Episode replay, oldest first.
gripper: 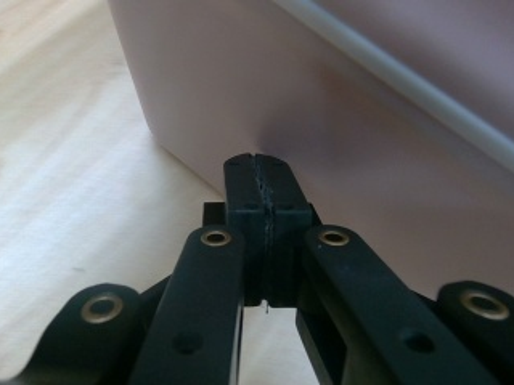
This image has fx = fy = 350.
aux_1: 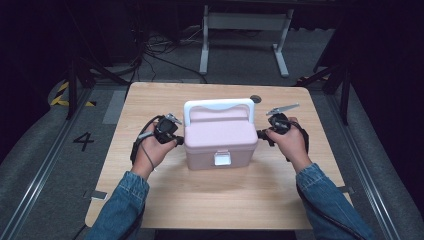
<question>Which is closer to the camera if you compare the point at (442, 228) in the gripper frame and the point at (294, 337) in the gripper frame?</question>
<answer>point at (442, 228) in the gripper frame</answer>
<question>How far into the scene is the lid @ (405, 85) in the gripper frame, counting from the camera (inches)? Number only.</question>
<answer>3.1</answer>
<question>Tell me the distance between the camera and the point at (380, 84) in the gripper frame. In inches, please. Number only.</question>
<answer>3.2</answer>
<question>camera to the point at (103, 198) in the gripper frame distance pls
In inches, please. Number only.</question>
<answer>6.3</answer>
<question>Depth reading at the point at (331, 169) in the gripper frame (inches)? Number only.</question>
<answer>3.8</answer>
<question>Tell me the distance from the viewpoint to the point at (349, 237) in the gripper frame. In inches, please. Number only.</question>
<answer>3.1</answer>
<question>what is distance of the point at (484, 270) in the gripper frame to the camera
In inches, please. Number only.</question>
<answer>3.5</answer>
